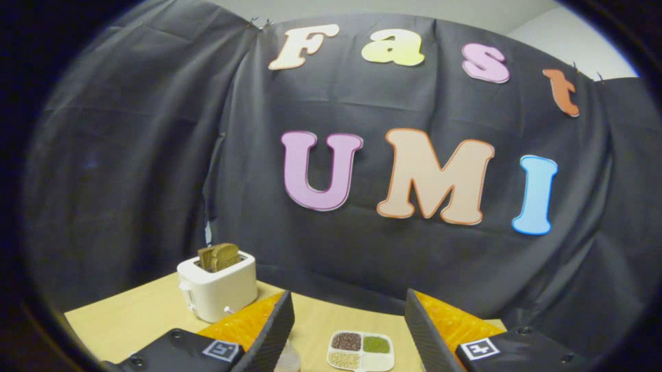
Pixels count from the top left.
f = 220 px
distance the spot at (x=471, y=276) and the white toaster at (x=217, y=287)
Report lengths in centimetres. Round it. Digits only.
Answer: 73
Work out how much farther the spot at (x=451, y=186) lies from the camera than the white divided tray at (x=361, y=351) does. Report lengths in centimetres. Round it. Digits only.
Answer: 25
For the log: distance between the white divided tray at (x=361, y=351) and the spot at (x=451, y=186) (centimetres)? Round it. Digits only.
Answer: 57
What's the z-distance of the white toaster at (x=217, y=287) from the camera (centimetres)? Round it. Digits only.
Answer: 42
The spot at (x=462, y=138) or the spot at (x=299, y=160): which one is nearer the camera?
Answer: spot at (x=462, y=138)
From where the camera stands, is the spot at (x=488, y=239) or the spot at (x=389, y=129) closer?
Answer: spot at (x=488, y=239)
